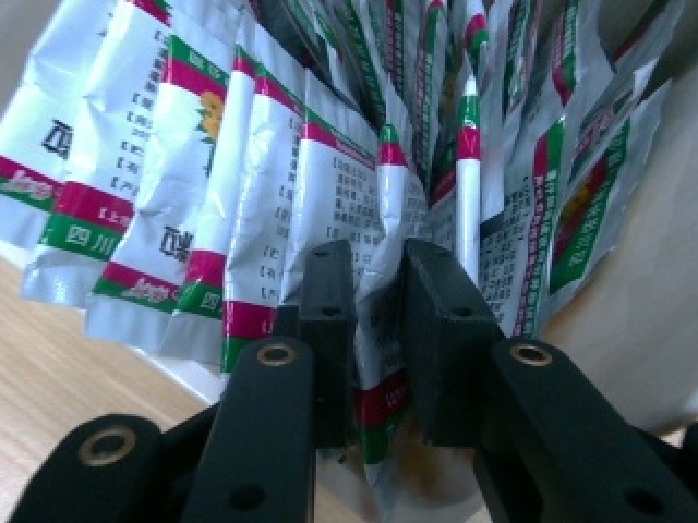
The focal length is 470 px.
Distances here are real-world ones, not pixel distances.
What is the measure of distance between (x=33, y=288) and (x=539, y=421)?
8.8 cm

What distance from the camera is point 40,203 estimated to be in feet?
0.302

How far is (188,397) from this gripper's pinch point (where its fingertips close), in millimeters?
76

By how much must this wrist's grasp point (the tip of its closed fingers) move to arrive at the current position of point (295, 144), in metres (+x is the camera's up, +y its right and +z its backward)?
(0.035, -0.016, 0.005)

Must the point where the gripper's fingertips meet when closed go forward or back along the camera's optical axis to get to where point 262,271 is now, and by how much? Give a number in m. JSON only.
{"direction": "back", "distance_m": 0.019}

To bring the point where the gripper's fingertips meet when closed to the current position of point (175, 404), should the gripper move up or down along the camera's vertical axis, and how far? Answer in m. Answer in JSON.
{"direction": "down", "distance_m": 0.037}

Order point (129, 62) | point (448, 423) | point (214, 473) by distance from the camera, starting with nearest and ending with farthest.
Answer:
point (214, 473), point (448, 423), point (129, 62)

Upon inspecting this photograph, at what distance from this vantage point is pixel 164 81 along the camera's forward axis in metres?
0.105

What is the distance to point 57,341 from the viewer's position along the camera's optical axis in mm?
152

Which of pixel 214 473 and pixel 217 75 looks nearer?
pixel 214 473

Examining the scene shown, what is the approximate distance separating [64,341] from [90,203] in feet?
0.273

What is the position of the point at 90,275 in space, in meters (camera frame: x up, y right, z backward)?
(-0.003, -0.052, -0.092)

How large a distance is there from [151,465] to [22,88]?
83 millimetres

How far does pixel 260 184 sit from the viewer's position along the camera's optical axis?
10.2cm

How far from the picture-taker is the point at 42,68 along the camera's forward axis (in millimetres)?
95

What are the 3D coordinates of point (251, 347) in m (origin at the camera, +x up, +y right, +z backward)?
(-0.013, -0.015, -0.072)

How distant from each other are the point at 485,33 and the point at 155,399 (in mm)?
140

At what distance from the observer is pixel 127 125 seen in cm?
10.1

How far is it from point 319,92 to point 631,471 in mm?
101

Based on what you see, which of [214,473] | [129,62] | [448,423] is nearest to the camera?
[214,473]

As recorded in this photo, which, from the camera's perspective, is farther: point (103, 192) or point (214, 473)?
point (103, 192)

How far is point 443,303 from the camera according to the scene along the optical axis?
7.8 cm

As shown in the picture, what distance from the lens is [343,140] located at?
0.330 ft

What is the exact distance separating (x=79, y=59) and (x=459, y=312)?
0.094m

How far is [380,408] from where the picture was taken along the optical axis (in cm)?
9.3

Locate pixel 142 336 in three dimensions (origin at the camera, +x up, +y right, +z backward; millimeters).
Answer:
(-16, -43, -97)
